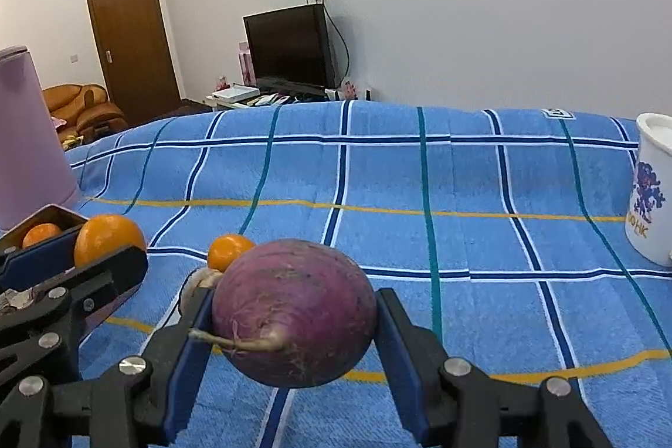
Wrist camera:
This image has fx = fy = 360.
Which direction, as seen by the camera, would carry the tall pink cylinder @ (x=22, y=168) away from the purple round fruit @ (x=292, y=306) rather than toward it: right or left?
left
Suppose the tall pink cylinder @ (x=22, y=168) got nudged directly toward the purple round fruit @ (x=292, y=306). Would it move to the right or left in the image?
right
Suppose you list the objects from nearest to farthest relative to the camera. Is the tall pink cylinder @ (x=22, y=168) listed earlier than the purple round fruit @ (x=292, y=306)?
no
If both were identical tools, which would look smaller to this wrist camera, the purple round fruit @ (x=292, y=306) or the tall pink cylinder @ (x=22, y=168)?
the tall pink cylinder
